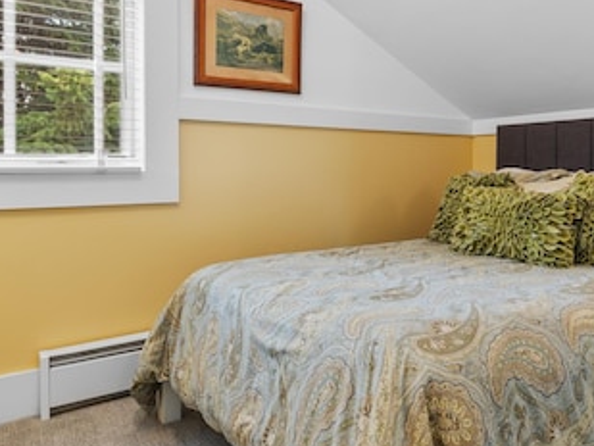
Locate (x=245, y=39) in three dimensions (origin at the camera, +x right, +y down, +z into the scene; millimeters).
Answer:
(-232, -883, 2686)

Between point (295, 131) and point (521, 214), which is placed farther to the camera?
point (295, 131)

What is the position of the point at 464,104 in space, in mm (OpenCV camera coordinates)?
(1057, -749, 3314)

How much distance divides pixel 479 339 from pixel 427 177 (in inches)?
87.3

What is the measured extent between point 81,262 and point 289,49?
4.39 ft

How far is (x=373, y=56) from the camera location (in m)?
3.03

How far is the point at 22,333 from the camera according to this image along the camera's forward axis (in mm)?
2427

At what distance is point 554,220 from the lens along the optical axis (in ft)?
6.23

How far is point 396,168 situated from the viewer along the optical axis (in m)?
3.17

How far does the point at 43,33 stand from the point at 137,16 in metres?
0.36

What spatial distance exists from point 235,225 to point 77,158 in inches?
28.1

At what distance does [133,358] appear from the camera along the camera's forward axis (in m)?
2.55

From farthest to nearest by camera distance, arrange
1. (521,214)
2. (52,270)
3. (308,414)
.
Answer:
(52,270) > (521,214) > (308,414)

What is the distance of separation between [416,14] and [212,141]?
1167 mm

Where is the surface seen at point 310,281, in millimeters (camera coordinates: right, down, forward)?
(54, 177, 1755)

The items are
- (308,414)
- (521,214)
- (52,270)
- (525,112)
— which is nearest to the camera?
(308,414)

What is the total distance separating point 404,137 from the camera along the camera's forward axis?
3188mm

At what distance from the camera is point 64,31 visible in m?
2.42

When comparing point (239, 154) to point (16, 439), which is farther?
point (239, 154)

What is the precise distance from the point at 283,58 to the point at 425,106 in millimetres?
969

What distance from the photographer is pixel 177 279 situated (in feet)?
8.83

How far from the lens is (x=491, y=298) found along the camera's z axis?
4.63 ft
